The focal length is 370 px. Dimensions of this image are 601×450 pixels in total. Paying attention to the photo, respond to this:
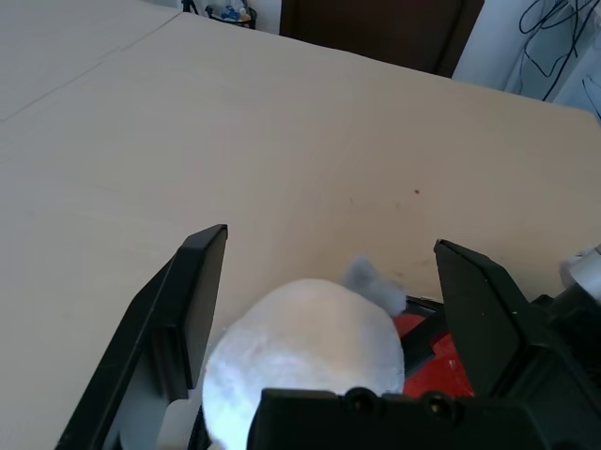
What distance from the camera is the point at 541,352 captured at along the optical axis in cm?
7.7

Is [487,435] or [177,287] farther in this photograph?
[177,287]

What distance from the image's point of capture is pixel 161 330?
0.250ft

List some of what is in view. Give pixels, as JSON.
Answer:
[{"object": "grey plush charm", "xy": [306, 361]}]

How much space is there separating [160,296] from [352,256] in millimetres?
218

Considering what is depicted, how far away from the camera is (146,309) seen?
0.264 ft

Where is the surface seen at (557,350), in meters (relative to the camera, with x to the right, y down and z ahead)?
(0.052, 0.025, 0.075)

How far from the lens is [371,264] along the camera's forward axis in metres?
0.280

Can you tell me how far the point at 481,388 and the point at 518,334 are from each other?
21 millimetres

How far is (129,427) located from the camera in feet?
0.215

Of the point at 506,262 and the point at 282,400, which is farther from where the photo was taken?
the point at 506,262

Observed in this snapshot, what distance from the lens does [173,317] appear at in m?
0.079

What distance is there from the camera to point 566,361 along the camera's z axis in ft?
0.240

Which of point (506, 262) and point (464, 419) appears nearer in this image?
point (464, 419)

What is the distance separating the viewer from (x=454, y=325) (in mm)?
109

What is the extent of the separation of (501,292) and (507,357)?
0.050 feet

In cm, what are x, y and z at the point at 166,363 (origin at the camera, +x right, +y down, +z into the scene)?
(-2.9, 3.0, 8.1)
